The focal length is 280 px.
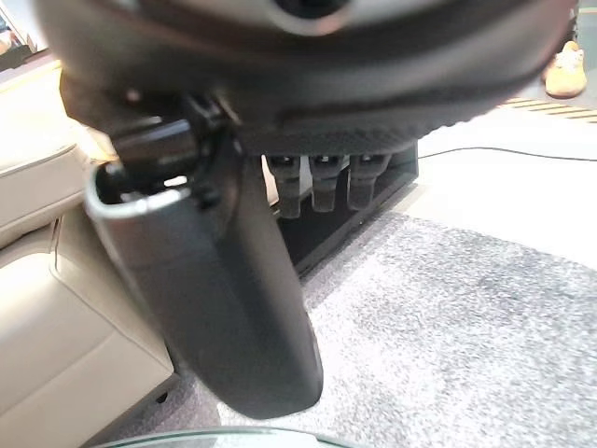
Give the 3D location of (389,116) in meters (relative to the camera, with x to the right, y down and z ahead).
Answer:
(0.020, -0.024, 0.059)

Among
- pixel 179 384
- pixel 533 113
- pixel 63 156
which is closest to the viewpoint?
pixel 63 156

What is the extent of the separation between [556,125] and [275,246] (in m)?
1.05

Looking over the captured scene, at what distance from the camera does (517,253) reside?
526 millimetres

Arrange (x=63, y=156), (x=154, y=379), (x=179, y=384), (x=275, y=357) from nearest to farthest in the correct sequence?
1. (x=275, y=357)
2. (x=63, y=156)
3. (x=154, y=379)
4. (x=179, y=384)

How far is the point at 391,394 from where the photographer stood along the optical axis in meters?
0.42

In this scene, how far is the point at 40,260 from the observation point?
0.36 meters

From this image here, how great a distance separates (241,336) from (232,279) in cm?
1.8

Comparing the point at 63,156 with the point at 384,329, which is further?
the point at 384,329

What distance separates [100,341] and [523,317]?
64.0 centimetres

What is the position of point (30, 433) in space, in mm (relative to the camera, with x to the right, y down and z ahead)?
(-377, 290, 386)

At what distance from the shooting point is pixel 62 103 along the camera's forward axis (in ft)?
0.20

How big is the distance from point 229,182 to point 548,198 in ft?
2.56

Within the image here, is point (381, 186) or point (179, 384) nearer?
point (179, 384)

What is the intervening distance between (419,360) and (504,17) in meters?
0.49

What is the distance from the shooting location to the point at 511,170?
27.58 inches

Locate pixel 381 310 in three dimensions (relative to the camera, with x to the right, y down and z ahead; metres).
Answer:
(0.162, 0.150, 0.524)

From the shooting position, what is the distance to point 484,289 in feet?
1.61

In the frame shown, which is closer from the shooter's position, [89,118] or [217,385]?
[89,118]

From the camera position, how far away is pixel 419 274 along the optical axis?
555 millimetres

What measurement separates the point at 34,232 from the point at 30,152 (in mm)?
114

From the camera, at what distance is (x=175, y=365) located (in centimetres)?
57.2

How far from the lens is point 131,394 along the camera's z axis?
450mm
